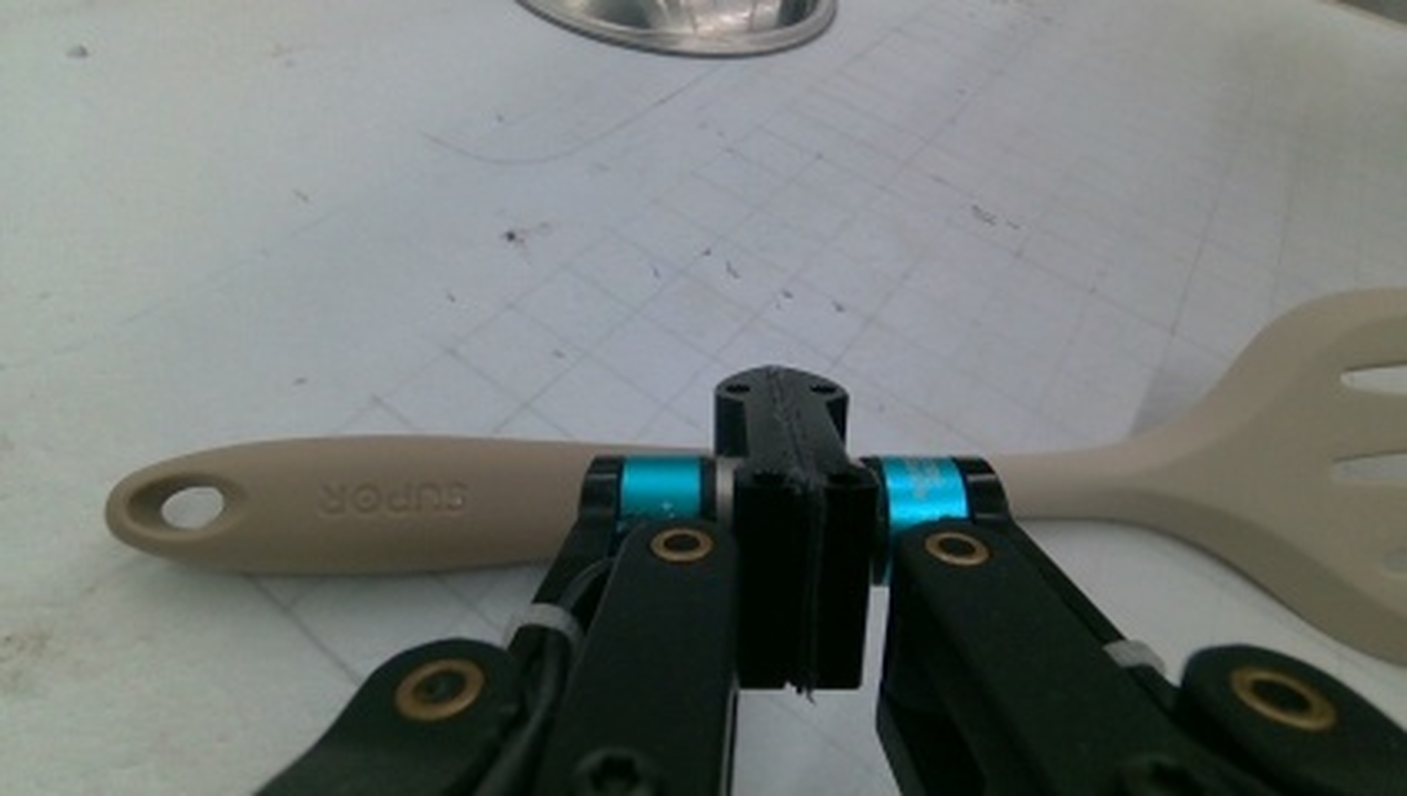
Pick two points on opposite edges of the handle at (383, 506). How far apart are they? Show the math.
True size ≈ 2.3 cm
Endpoints: (383, 439), (383, 572)
Size in the image = 572 − 439 = 133 px
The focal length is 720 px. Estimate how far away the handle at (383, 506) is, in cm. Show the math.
Depth = focal length × true size / size in the image = 720 × 2.3 / 133 = 12.5 cm
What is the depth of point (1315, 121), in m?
0.317
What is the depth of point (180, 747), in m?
0.106
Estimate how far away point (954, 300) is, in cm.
20.0
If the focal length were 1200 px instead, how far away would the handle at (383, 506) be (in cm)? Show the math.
Depth = focal length × true size / size in the image = 1200 × 2.3 / 133 = 20.8 cm
